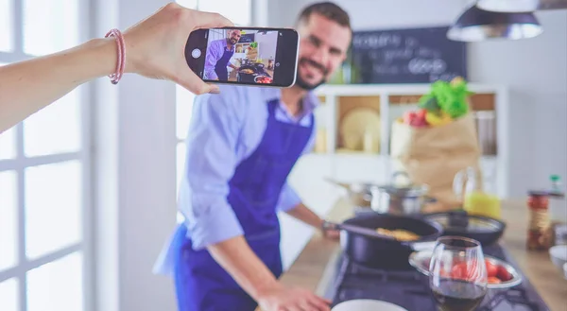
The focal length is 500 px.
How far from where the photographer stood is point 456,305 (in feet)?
2.15

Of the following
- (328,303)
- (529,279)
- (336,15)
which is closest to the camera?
(328,303)

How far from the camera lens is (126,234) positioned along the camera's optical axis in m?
0.86

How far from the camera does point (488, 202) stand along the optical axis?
1364 millimetres

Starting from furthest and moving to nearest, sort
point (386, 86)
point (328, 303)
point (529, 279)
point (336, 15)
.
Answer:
point (386, 86) → point (336, 15) → point (529, 279) → point (328, 303)

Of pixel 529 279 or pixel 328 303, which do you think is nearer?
pixel 328 303

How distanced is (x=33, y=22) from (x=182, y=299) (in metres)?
0.62

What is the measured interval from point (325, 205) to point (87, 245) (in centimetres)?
213

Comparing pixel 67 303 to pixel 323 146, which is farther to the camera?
pixel 323 146

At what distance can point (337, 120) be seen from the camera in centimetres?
292

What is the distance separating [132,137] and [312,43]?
1.71 ft

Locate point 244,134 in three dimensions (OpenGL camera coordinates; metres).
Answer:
(-0.08, 0.04, -1.03)

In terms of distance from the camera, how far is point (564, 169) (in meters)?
1.95

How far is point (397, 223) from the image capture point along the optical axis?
1.09 m

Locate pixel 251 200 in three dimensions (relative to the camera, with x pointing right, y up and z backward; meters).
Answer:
(-0.07, -0.10, -1.15)

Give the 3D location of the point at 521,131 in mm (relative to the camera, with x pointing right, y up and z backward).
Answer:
(1256, 125, -2648)

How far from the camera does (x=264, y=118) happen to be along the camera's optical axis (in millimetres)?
1088

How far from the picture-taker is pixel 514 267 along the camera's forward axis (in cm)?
97

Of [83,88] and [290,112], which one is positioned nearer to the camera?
[83,88]

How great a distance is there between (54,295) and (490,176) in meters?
2.36

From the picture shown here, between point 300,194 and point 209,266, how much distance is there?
6.17 feet

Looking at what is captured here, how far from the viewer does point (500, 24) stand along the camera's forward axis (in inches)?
52.8

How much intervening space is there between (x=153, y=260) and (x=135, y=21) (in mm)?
527
